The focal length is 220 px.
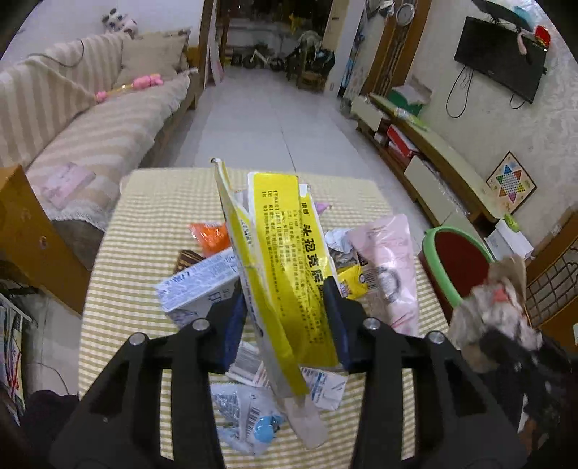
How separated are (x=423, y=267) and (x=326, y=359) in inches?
13.40

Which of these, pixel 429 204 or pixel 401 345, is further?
pixel 429 204

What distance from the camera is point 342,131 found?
1.821 meters

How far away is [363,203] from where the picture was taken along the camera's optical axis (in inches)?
16.94

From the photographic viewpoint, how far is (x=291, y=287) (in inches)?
4.19

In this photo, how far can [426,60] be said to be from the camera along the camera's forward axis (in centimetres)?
126.8

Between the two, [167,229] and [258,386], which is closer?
[258,386]

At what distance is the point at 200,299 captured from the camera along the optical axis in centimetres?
17.4

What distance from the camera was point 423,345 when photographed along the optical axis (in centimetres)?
6.2

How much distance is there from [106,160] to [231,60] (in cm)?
410.3

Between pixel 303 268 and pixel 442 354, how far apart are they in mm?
79

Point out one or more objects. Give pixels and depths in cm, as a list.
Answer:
- yellow-and-white checked cloth table [152, 230]: 28.3 cm
- flattened yellow cardboard box [278, 252]: 11.1 cm

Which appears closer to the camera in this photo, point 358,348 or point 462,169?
point 358,348

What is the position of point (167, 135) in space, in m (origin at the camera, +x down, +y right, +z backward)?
(-0.462, -0.607, -0.936)

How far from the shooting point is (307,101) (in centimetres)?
227.6

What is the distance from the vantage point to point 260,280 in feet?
0.321

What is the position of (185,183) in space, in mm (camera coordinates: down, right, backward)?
(-77, -183, -361)

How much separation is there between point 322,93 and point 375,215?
2.944 meters
